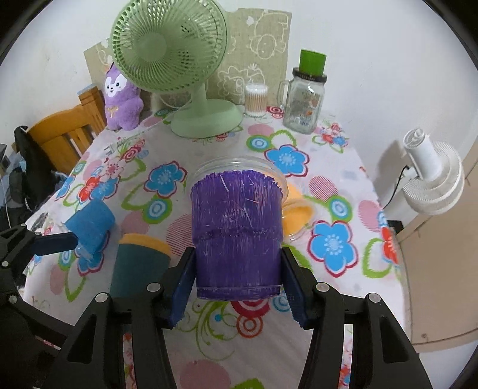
Camera's view: is leftward or rightward the way to push the purple cup so it ends up touching the purple plush toy?
Answer: leftward
If a printer prints this photo starting from its top edge, which of the purple cup or the purple plush toy gets printed first?
Answer: the purple plush toy
In a depth image where larger numbers mean farther from the camera, which would have the larger value, the purple plush toy or the green desk fan?
Answer: the purple plush toy
If a flash went off at the camera, which object would its light reach first, the green desk fan or the purple cup?
Answer: the purple cup
If someone pokes the right side of the purple cup from the camera's perspective, does it slide closer or farther with respect to the green desk fan?
Answer: closer
Ignoring the half of the frame that the green lid is missing from, which half remains to look at, left or right?
Answer: right
